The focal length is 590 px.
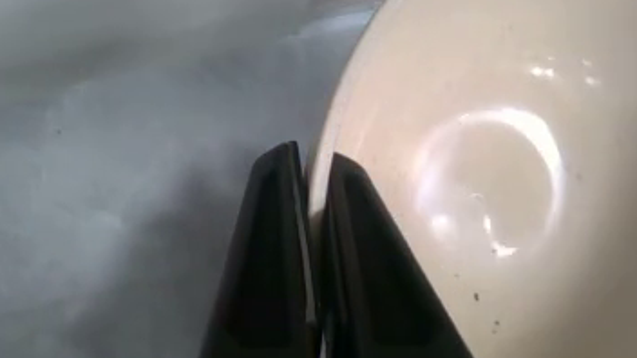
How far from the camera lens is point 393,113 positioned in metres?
0.15

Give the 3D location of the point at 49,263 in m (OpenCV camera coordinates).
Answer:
(-0.307, 0.096, 0.644)

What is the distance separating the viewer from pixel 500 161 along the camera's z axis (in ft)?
0.56

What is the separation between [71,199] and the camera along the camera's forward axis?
654 mm

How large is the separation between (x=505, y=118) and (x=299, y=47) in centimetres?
58.3

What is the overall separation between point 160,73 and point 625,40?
0.60 m

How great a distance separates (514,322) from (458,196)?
4.0 centimetres

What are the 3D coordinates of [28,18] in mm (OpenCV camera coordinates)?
(-208, -115, 406)

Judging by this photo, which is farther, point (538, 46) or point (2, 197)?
point (2, 197)

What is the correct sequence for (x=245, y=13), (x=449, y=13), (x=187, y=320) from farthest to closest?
(x=187, y=320) > (x=245, y=13) > (x=449, y=13)

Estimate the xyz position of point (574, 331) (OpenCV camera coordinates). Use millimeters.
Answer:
(71, 43, 170)

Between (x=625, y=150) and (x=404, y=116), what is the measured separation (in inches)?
2.60

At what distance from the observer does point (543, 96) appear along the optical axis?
169 millimetres

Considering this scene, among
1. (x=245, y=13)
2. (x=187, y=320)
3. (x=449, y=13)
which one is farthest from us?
(x=187, y=320)

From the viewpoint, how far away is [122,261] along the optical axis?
66.0cm

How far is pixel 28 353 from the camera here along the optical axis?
24.94 inches

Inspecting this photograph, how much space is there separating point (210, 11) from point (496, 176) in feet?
1.25

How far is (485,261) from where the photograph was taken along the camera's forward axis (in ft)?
0.56

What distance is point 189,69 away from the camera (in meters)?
0.70

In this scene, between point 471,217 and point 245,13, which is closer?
point 471,217

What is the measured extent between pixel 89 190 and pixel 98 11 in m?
0.29

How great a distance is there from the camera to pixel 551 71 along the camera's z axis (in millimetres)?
166

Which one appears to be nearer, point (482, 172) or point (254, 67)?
point (482, 172)
